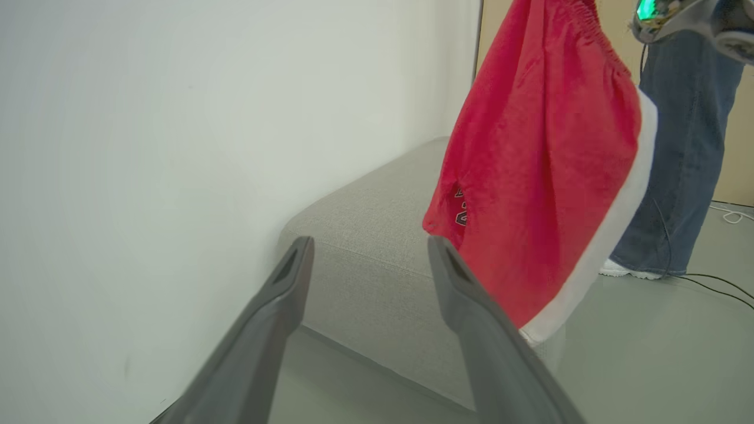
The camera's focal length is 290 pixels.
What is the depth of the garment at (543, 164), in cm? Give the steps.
True span ≈ 16.5 cm
Edge pixels: (455, 126), (638, 205)
Span in the image = √((638 − 455)² + (205 − 126)²) = 199 px
Depth = focal length × true span / span in the image = 290 × 16.5 / 199 = 24.0 cm
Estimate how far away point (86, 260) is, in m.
0.361
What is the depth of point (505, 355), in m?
0.065
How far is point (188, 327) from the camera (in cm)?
51.2
